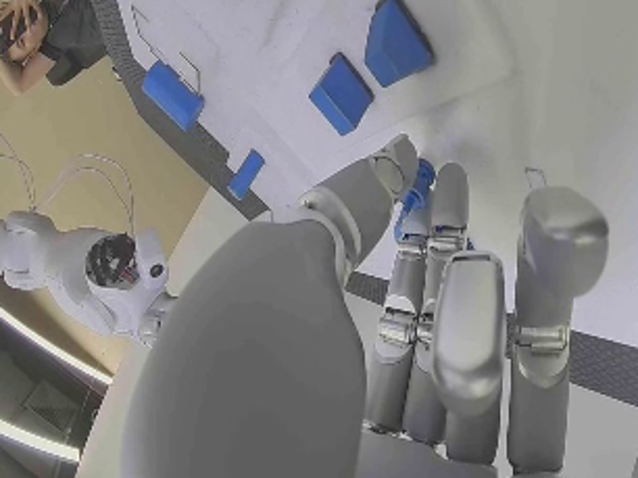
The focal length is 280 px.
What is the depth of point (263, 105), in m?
0.186
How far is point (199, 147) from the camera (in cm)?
46.4
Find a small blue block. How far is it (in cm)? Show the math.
Position in the image: (342, 94)
Edges: (324, 74), (359, 116)
Span in pixels = √((359 − 324)² + (116 − 74)²) = 55 px
Real span ≈ 2.0 cm
Distance from the camera = focal length × real span ÷ span in pixels = 280 × 2.0 ÷ 55 = 10.2 cm
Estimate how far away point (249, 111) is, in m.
0.208
